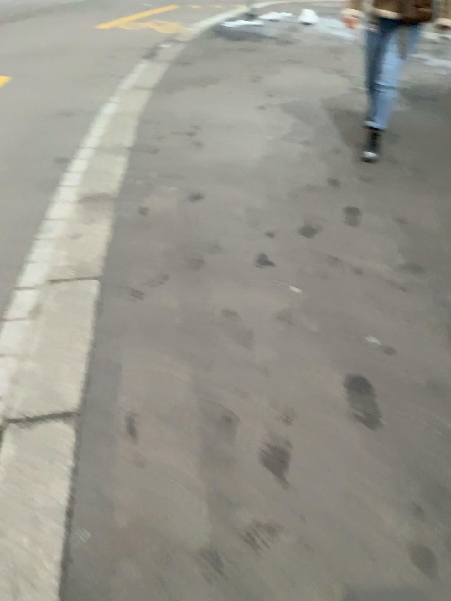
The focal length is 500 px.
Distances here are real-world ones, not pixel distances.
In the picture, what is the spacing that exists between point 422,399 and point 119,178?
2.32m

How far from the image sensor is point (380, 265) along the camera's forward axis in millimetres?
2379

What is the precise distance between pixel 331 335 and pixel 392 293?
1.38 ft

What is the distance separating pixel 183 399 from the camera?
5.67 feet

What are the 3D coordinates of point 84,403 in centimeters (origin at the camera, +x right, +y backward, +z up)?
(-48, -171, -38)

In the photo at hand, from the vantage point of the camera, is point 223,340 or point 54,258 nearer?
point 223,340

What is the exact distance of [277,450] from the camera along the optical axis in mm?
1556

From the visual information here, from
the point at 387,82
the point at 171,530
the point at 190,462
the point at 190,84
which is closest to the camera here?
the point at 171,530

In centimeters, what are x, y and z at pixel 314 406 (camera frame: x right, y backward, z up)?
(31, -170, -38)

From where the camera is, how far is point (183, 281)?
2271 mm

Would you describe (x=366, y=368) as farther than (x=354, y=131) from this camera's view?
No

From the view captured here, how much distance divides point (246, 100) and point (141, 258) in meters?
2.72

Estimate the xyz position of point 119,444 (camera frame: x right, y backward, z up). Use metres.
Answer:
(-0.33, -1.58, -0.48)

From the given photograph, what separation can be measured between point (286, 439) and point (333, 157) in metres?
2.43

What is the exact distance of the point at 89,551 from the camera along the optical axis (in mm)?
1320

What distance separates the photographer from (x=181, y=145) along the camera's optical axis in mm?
3641

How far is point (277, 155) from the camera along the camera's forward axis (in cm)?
350

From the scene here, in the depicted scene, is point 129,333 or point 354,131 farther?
point 354,131

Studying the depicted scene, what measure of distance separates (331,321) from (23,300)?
1362 mm

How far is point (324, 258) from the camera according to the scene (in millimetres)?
2428

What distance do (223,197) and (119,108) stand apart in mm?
2020

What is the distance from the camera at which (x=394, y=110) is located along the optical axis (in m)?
4.37

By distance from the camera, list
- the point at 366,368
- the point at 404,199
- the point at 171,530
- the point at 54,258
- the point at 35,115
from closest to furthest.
the point at 171,530 → the point at 366,368 → the point at 54,258 → the point at 404,199 → the point at 35,115
